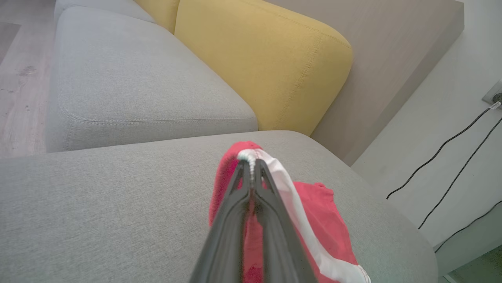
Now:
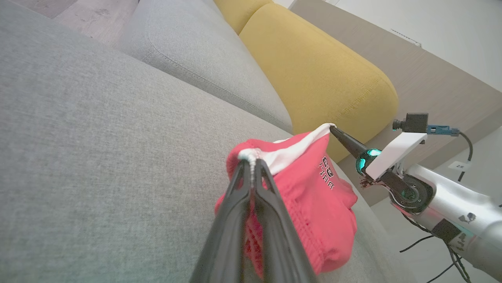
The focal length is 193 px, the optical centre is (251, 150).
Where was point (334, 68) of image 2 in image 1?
[274, 39]
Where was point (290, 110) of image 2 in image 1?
[248, 98]
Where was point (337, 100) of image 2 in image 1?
[287, 73]
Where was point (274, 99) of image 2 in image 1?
[226, 97]
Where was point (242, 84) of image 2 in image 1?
[183, 103]
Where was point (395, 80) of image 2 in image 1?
[343, 22]
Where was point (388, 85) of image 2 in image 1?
[332, 38]
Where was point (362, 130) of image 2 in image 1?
[325, 91]
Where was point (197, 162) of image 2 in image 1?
[121, 272]
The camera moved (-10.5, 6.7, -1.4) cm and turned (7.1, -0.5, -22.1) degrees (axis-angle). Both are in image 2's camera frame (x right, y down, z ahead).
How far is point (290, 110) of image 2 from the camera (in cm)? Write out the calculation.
Match in image 1: (248, 98)
Lens distortion: small
With the camera's turn undone = (248, 98) rotated by (-7.1, 0.5, 22.1) degrees = (265, 125)
Disparity in x = 265 - 290 = -25 px
Pixels from centre = 265 - 251 = 14 px
Depth = (focal length * move right - pixels from centre * move ahead) / disparity = (193 * (-10.5) - 14 * (-1.4)) / (-25) = (-2026.5 - (-19.6)) / (-25) = -2006.9 / (-25) = 80.3 cm
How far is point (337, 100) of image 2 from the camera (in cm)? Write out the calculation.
Match in image 1: (287, 73)
Lens distortion: small
With the camera's turn undone = (287, 73) rotated by (-7.1, 0.5, 22.1) degrees = (308, 117)
Disparity in x = 308 - 337 = -29 px
Pixels from centre = 308 - 251 = 57 px
Depth = (focal length * move right - pixels from centre * move ahead) / disparity = (193 * (-10.5) - 57 * (-1.4)) / (-29) = (-2026.5 - (-79.8)) / (-29) = -1946.7 / (-29) = 67.1 cm
